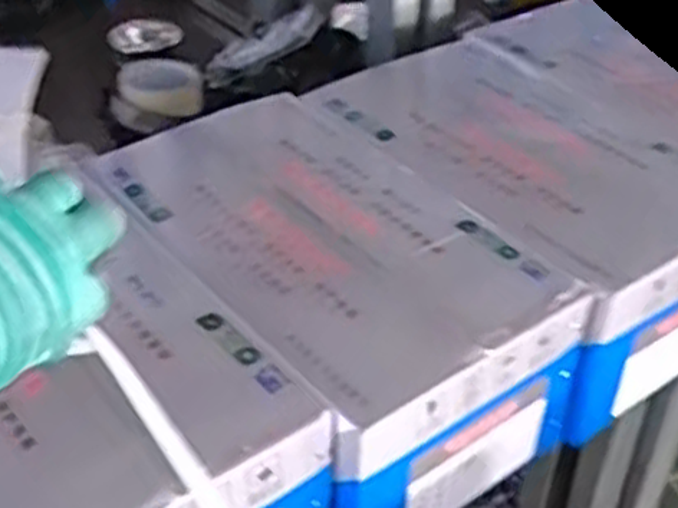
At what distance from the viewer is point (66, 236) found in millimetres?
473

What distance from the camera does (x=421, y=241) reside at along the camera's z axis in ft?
2.490

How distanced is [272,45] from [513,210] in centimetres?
47.2

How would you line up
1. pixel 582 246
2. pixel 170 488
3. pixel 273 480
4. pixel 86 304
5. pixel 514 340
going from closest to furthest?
pixel 86 304 < pixel 170 488 < pixel 273 480 < pixel 514 340 < pixel 582 246

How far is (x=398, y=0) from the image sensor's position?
106.8 cm

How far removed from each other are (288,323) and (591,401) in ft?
0.904

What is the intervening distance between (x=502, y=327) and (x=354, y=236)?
151mm

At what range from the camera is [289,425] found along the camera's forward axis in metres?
0.607

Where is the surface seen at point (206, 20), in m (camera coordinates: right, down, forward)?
(-0.222, -0.390, 1.613)

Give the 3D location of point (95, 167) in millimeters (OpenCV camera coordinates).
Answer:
(-212, -76, 841)

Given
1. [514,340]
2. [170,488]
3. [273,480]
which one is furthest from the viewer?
[514,340]

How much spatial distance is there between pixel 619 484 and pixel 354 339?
57.4 centimetres

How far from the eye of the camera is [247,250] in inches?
29.48

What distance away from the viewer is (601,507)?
1.116m

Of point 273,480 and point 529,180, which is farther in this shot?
point 529,180

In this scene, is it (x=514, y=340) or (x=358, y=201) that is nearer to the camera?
(x=514, y=340)

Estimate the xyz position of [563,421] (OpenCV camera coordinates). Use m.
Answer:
(0.185, 0.138, 0.792)

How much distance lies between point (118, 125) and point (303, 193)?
34.2 cm

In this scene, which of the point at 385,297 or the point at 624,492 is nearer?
the point at 385,297

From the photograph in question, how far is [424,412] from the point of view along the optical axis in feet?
2.103

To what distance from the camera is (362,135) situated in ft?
2.942

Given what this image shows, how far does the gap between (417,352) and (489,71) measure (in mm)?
441

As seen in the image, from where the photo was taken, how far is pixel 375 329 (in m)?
0.677
